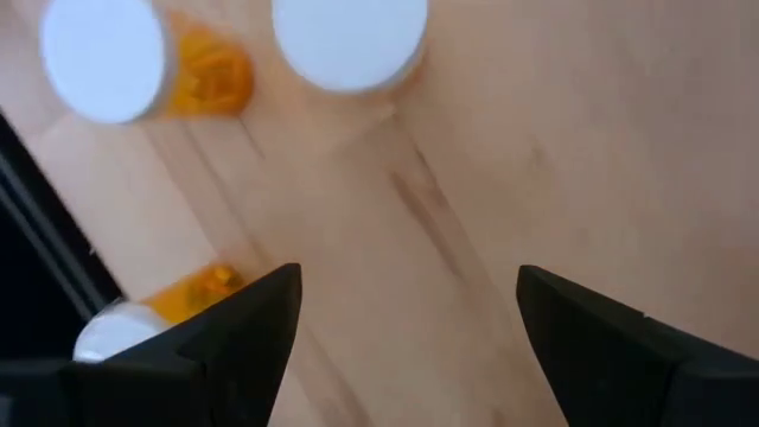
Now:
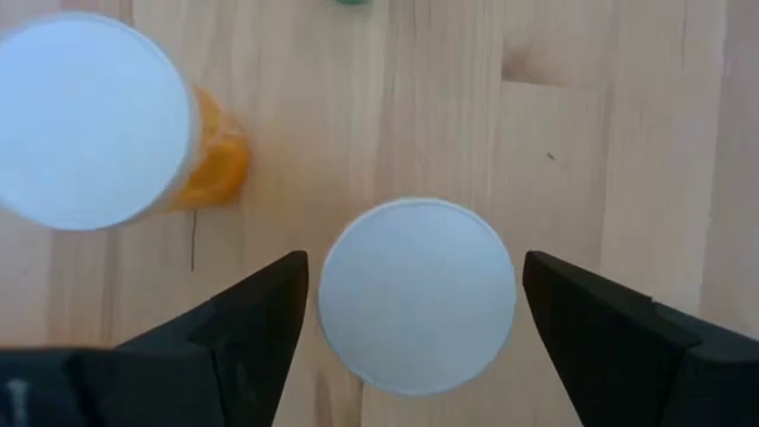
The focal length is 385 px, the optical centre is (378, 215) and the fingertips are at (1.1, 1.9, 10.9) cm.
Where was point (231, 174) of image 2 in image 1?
[239, 86]
